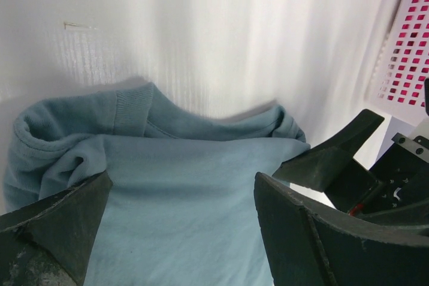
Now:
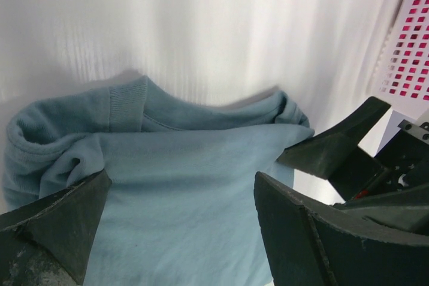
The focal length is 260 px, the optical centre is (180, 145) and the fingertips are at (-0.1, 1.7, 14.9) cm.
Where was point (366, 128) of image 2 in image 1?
[360, 141]
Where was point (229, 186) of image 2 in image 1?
[228, 198]
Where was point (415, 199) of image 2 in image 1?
[407, 218]
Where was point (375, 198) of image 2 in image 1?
[368, 217]
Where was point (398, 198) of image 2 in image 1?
[390, 217]
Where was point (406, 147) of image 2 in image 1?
[400, 160]
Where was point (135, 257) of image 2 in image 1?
[129, 263]
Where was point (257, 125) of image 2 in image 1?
[256, 138]
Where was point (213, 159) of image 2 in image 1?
[213, 169]
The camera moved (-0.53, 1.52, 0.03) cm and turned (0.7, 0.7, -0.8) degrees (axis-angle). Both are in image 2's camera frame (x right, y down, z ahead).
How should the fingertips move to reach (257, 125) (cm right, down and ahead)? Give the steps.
Match in image 1: (256, 138)
Lens distortion: small
Corrected for the turn = (256, 138) rotated by (-0.7, -0.7, 0.8) degrees = (253, 142)
Shift in y = 142 − 125 = 17 px
Pixels from centre = 142 − 145 = -3 px
Depth = (focal length × move down − pixels from centre × move ahead) / shift = (260 × 1.52 − (-3) × 0.03) / 17 = (395.2 − (-0.09)) / 17 = 395.29 / 17 = 23.3 cm
Right of the camera = (x − centre x) × depth / focal length = (257 − 180) × 23.3 / 260 = 6.9 cm
Down from the camera = (y − centre y) × depth / focal length = (125 − 145) × 23.3 / 260 = -1.8 cm
From the fingertips = (right, down, depth) − fingertips = (6.9, -1.8, 23.3) − (-0.1, 1.7, 14.9) = (7.0, -3.5, 8.4) cm
Would closing now pinch that exact spot? no
